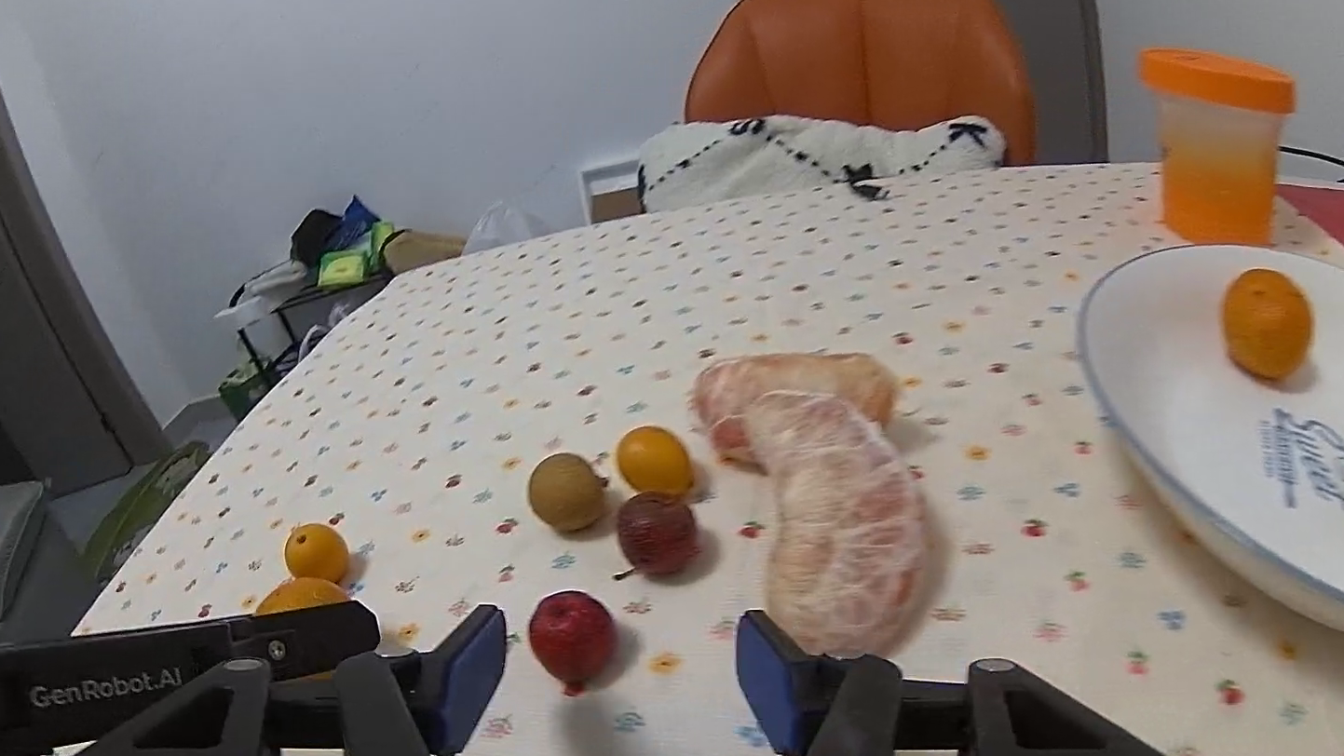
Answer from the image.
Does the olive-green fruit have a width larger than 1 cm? yes
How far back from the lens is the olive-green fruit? 22.7 cm
